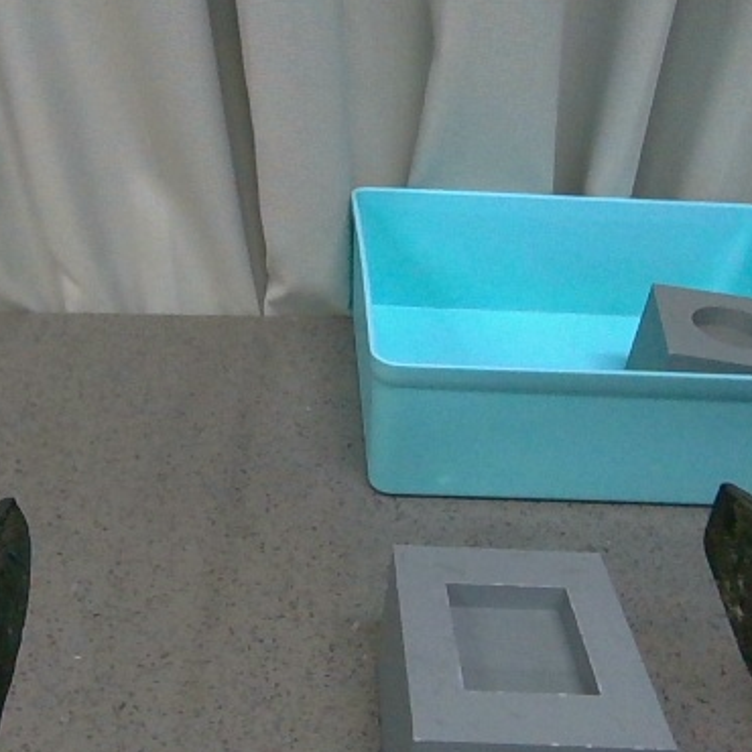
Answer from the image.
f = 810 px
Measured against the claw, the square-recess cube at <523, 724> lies right.
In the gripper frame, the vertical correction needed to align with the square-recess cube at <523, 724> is 182 mm down.
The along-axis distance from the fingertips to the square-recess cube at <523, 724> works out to 103 mm.
